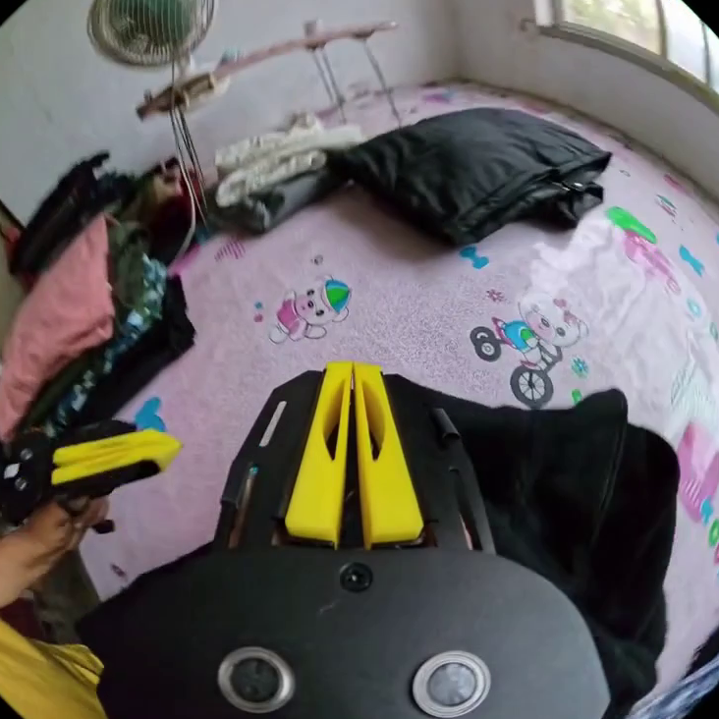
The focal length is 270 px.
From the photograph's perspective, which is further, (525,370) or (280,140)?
(280,140)

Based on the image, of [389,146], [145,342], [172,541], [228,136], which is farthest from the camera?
[228,136]

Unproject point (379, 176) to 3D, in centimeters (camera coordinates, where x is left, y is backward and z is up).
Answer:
(-4.0, -44.6, 34.0)

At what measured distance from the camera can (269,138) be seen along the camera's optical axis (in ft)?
1.751

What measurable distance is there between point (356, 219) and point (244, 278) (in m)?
0.250

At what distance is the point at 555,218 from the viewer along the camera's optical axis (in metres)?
0.403

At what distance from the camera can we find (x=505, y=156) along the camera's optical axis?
378 mm

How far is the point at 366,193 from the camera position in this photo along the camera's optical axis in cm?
55.4

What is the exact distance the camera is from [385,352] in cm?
35.4

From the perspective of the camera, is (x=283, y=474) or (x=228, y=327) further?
(x=228, y=327)

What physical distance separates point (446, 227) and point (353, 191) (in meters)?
0.317

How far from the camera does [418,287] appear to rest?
1.291ft

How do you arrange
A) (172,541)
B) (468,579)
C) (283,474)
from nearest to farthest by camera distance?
1. (468,579)
2. (283,474)
3. (172,541)

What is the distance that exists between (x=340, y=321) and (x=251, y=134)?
1.223m

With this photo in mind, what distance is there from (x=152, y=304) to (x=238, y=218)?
303mm

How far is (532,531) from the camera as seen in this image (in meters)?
0.192

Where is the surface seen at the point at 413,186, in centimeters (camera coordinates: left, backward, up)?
(-9.1, -40.3, 28.9)

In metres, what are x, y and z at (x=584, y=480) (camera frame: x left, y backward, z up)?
(-0.209, -0.189, -0.111)

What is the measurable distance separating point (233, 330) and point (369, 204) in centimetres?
37.5

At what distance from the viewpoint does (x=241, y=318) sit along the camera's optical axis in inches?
17.21

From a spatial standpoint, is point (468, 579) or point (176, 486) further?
point (176, 486)

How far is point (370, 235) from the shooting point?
1.557 ft

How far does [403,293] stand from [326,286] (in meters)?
0.125
